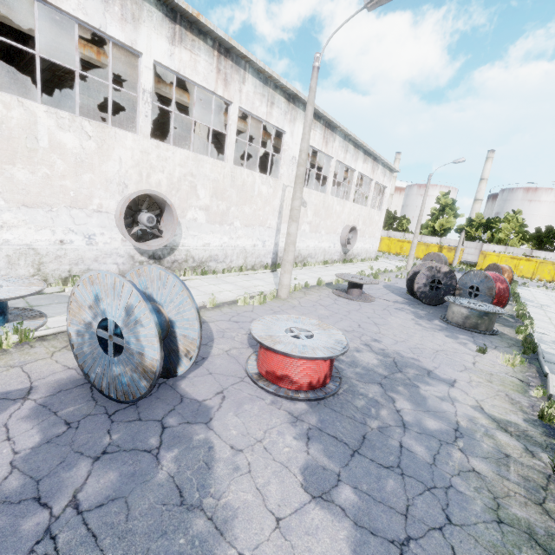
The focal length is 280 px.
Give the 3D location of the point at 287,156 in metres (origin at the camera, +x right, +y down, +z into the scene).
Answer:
(0.59, -7.13, 16.36)

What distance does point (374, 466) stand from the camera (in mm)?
3863

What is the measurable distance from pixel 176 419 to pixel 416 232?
27.3 m

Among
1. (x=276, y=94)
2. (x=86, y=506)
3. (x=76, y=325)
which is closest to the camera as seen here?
(x=86, y=506)

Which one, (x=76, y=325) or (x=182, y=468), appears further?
(x=76, y=325)

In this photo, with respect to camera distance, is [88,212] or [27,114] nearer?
[27,114]

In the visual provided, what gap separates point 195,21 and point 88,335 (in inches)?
474

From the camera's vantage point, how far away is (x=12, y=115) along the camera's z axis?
749 cm

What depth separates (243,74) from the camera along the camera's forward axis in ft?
41.8

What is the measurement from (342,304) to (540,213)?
7414cm

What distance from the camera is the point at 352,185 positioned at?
23.8 meters

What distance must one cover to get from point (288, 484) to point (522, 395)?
621 centimetres

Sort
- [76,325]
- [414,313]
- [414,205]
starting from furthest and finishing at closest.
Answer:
[414,205] → [414,313] → [76,325]

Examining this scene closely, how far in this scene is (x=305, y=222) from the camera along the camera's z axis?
19406 mm

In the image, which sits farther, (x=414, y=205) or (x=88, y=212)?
(x=414, y=205)

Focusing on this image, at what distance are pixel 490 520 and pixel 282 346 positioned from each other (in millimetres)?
3455

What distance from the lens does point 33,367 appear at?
195 inches

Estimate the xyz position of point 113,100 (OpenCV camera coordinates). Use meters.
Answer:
(-12.16, -13.12, 20.53)

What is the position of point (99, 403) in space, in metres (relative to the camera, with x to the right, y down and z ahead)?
(-2.77, 1.96, 4.31)

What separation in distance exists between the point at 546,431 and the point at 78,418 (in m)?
7.98

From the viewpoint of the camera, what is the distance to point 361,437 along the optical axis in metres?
4.36

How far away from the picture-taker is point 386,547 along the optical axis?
2881 mm

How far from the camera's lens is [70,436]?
3.67 metres
